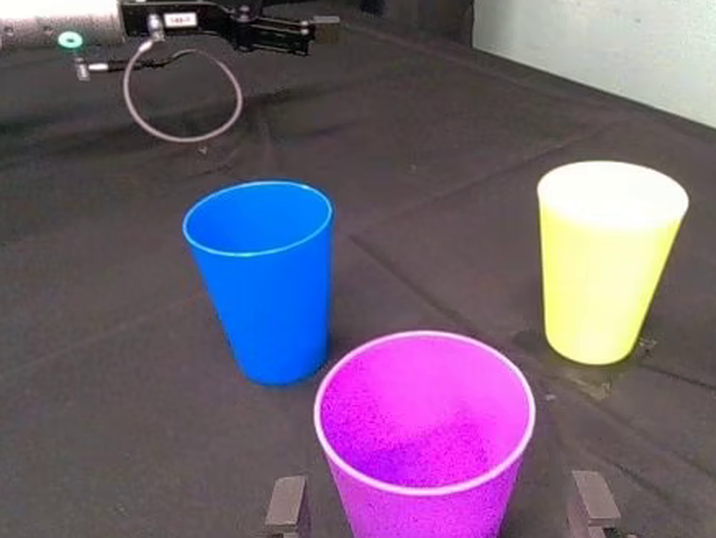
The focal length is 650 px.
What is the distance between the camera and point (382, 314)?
35.1cm

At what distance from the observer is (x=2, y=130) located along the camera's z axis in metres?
0.604

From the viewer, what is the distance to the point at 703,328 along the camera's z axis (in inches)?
12.72

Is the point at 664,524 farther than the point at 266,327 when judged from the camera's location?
No

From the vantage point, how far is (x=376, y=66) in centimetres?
70.0

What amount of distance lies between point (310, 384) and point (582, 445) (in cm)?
12.7

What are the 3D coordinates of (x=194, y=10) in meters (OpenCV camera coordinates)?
(-0.113, -0.179, 0.461)

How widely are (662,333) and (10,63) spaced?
2.504 ft

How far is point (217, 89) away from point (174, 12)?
0.204 meters

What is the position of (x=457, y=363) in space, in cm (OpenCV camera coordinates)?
(3.2, 3.0, 20.5)

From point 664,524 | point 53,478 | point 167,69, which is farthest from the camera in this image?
point 167,69

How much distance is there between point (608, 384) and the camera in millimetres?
296

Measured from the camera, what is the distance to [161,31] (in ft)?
1.512

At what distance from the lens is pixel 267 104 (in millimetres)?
623

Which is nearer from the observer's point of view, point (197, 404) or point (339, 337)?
point (197, 404)

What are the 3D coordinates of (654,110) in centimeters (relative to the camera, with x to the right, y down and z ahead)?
(26.3, -14.0, 55.9)

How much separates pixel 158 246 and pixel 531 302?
0.781ft

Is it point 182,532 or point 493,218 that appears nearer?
point 182,532

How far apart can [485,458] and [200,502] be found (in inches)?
4.66

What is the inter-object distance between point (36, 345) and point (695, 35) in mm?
800

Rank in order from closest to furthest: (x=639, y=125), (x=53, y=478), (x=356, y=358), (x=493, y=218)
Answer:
1. (x=356, y=358)
2. (x=53, y=478)
3. (x=493, y=218)
4. (x=639, y=125)

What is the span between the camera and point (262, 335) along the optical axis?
0.287 m

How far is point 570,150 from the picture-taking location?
0.505 meters
